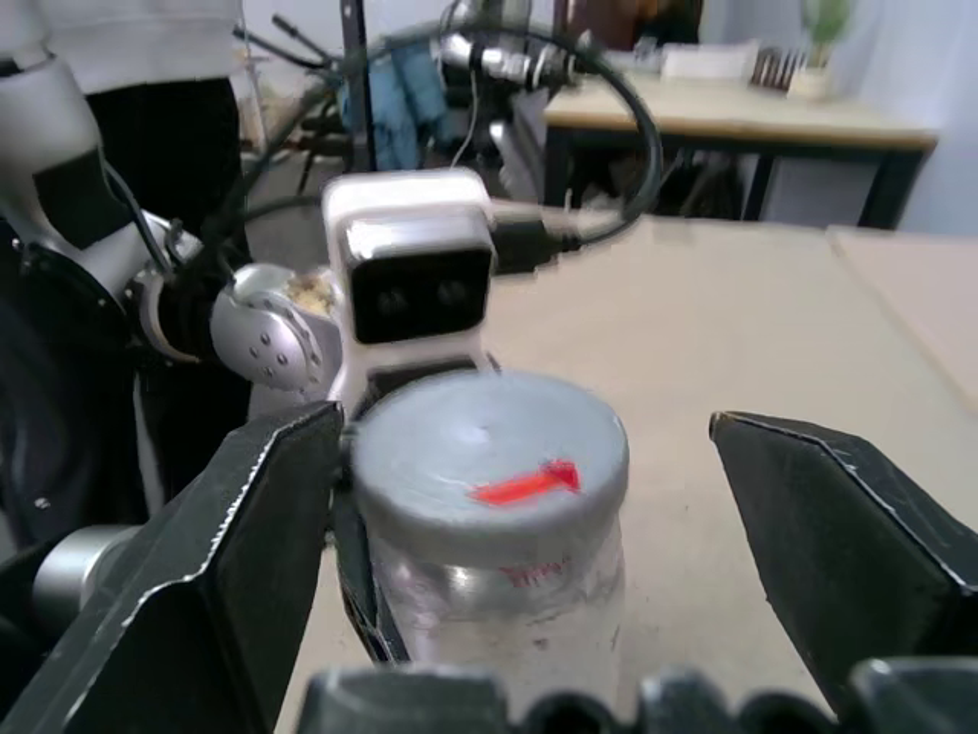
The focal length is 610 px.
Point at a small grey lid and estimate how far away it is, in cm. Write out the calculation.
Position in the image: (469, 459)
Opposite edges: (353, 469), (627, 469)
Size in the image = 627 - 353 = 274 px
Physical size: about 4.7 cm
Depth = focal length * physical size / size in the image = 610 * 4.7 / 274 = 10.5 cm
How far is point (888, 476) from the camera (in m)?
0.070
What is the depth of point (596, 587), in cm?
10.6
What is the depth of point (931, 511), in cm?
6.5
